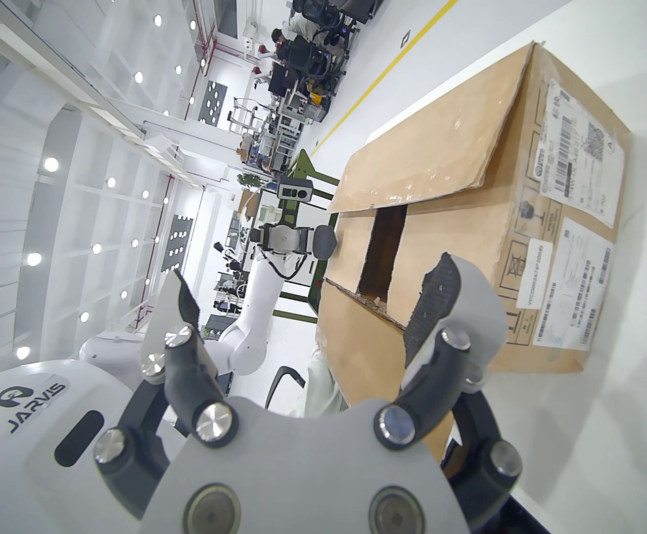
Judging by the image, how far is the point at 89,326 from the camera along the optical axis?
5112 mm

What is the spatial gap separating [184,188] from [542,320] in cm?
768.9

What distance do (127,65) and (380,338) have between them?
6510mm

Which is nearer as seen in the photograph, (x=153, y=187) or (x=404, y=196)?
(x=404, y=196)

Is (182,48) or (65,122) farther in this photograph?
(182,48)

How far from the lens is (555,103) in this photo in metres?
0.153

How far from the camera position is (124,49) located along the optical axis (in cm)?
406.6

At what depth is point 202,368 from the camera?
70mm

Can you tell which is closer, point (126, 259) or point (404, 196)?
point (404, 196)

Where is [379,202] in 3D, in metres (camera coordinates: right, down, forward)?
(0.082, -0.067, 0.299)

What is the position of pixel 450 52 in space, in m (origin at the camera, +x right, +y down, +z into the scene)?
(0.886, -1.316, 1.448)

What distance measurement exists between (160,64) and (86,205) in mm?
3542

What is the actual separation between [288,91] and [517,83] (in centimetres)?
452.7

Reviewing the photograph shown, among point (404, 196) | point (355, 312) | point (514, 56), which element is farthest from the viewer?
point (355, 312)

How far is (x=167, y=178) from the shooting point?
6.691m

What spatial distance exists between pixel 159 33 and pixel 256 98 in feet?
7.459

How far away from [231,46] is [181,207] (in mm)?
4335

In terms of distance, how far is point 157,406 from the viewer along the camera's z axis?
6.9 centimetres

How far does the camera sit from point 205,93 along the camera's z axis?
595.3 centimetres

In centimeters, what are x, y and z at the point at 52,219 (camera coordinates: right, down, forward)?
(-446.8, -63.1, 387.4)

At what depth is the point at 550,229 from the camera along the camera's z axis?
0.531 feet

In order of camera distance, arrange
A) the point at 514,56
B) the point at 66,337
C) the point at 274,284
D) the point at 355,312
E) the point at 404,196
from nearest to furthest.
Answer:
the point at 514,56 < the point at 404,196 < the point at 355,312 < the point at 274,284 < the point at 66,337

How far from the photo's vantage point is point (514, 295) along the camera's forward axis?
16.0 cm
